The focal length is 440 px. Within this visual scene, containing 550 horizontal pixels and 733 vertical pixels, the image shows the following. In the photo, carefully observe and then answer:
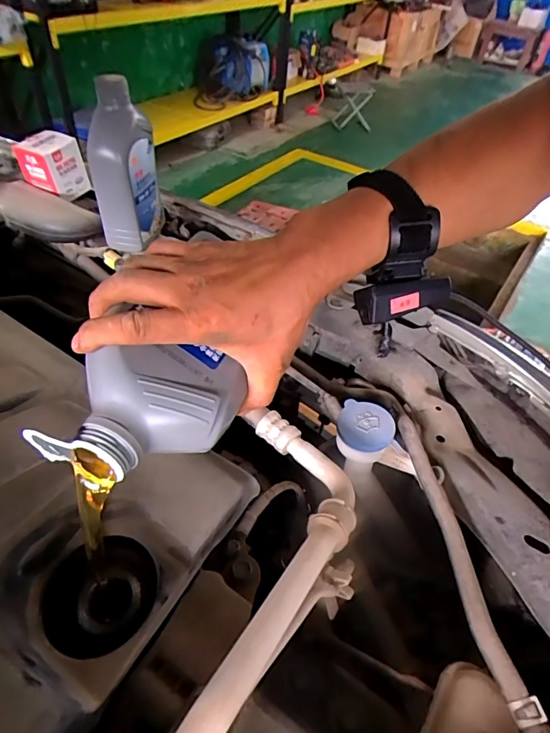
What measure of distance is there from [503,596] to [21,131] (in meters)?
2.733

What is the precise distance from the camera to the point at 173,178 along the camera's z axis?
245.7cm

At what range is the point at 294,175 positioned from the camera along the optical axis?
2.669 meters

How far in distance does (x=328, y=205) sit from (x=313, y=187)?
2.555m

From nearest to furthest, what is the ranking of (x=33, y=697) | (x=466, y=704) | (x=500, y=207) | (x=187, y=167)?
(x=33, y=697)
(x=466, y=704)
(x=500, y=207)
(x=187, y=167)

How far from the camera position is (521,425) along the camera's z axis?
447 mm

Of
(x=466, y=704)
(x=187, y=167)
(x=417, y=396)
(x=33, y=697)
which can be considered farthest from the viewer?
(x=187, y=167)

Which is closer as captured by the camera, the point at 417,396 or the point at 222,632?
the point at 222,632

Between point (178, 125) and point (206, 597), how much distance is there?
9.114ft

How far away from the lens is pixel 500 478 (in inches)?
15.72

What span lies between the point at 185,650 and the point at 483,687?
7.94 inches

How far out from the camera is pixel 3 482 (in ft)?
1.022

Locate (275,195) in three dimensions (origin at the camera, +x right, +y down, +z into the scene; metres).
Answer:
(0.005, -0.995, 2.544)

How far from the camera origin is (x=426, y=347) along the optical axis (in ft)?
1.832

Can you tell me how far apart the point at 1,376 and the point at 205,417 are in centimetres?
23.1

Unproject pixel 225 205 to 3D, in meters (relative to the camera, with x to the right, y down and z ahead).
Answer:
(-0.268, -0.878, 2.387)

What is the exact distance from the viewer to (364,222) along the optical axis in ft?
0.963

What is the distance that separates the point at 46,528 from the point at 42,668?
0.083m

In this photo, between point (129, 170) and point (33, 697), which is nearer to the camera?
point (33, 697)

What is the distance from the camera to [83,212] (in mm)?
670

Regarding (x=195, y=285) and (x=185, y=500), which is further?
(x=185, y=500)

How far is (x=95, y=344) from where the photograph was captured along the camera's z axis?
27.1cm

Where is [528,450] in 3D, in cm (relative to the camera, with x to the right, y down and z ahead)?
(24.5, 8.1, 42.3)
